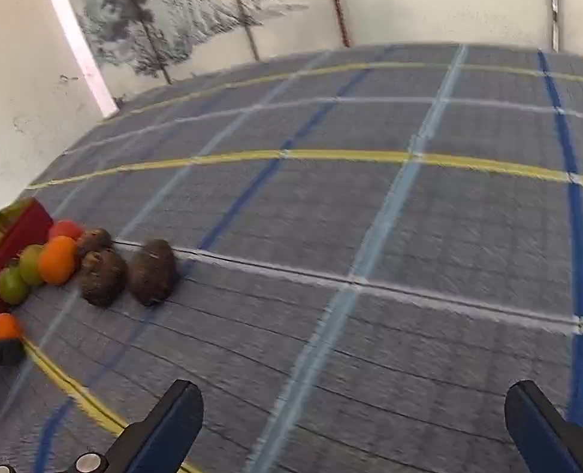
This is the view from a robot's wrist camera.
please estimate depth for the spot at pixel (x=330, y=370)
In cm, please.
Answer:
14.0 cm.
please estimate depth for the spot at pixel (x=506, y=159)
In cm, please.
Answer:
20.8 cm.
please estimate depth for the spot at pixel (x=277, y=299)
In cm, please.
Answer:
17.8 cm.
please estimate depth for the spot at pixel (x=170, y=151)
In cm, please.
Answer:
39.6 cm.
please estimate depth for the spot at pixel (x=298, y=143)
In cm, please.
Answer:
30.2 cm.
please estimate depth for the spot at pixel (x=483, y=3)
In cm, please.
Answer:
60.1 cm.
